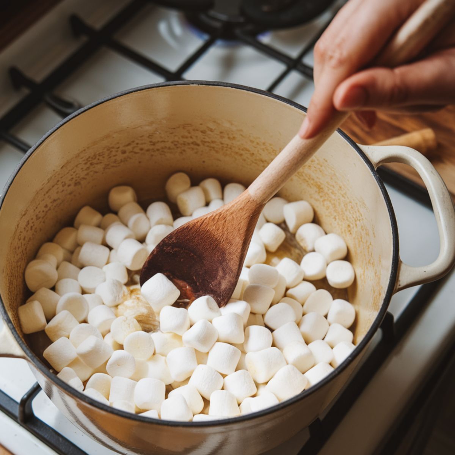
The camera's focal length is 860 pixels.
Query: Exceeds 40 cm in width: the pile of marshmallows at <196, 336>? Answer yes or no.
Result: No.
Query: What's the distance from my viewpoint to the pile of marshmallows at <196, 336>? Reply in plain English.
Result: The depth is 49.5 cm.
